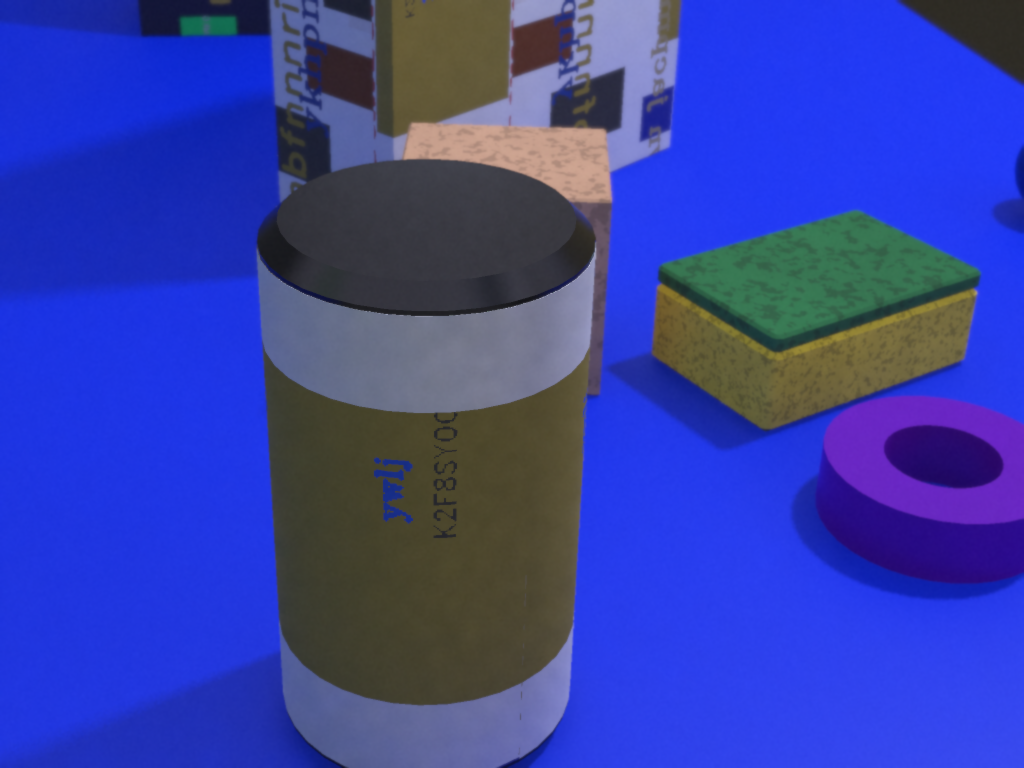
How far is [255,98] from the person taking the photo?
70.9 centimetres

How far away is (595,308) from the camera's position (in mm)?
469

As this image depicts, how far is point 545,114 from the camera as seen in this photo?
596mm

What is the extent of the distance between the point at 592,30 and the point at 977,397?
21.2 centimetres

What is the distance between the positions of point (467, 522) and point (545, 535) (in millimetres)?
21

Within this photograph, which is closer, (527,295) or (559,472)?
(527,295)

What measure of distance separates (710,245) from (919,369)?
11.4 centimetres

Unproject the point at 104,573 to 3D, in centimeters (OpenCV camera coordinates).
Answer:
(-10.5, 4.9, 40.0)

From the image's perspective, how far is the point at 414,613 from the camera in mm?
309

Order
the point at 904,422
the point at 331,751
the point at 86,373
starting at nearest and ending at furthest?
the point at 331,751, the point at 904,422, the point at 86,373

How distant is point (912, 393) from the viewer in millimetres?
492

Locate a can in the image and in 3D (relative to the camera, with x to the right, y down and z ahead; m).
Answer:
(426, 457), at (-0.016, 0.014, 0.291)

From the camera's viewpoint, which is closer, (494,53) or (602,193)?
(602,193)

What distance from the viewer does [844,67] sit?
771 mm

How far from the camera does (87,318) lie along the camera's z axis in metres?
0.52

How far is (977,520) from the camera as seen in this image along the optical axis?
0.40 meters

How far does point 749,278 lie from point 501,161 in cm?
8.5

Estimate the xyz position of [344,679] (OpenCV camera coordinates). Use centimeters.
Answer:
(-3.5, 6.1, 32.3)
